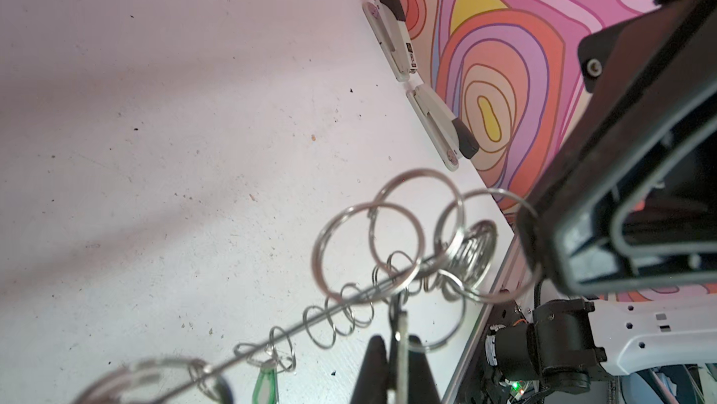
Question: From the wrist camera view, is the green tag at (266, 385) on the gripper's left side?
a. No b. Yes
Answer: b

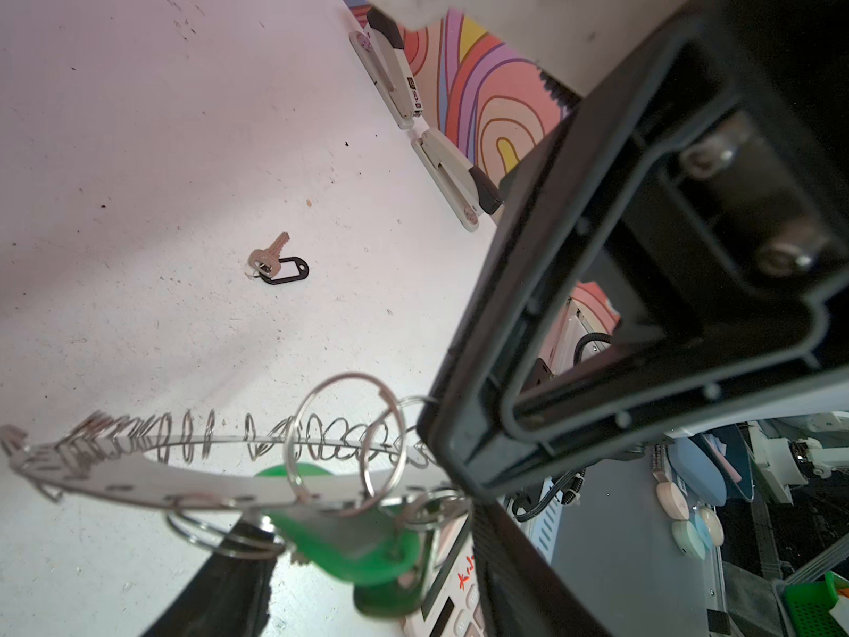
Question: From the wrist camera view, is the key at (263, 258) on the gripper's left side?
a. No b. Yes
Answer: b

